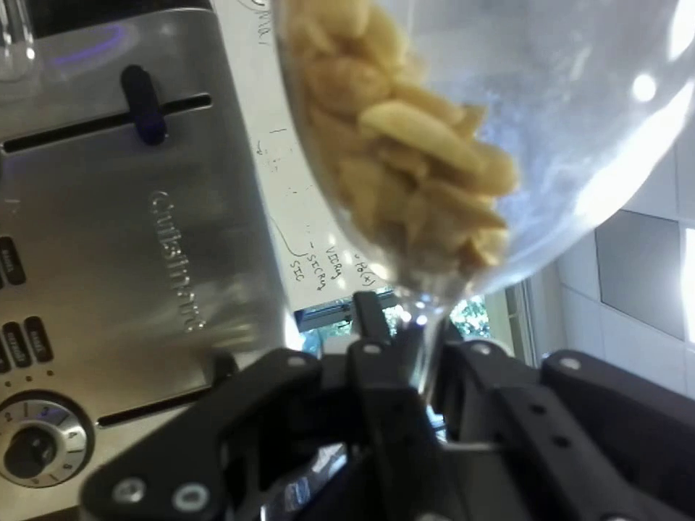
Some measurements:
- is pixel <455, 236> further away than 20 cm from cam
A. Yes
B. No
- B. No
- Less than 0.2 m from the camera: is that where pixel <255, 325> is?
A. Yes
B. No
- B. No
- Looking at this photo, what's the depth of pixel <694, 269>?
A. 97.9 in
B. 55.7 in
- A. 97.9 in
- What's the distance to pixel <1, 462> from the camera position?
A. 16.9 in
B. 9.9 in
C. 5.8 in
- B. 9.9 in
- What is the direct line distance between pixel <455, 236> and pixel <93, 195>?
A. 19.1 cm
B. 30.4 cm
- A. 19.1 cm
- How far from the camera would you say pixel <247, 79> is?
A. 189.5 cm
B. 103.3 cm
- B. 103.3 cm
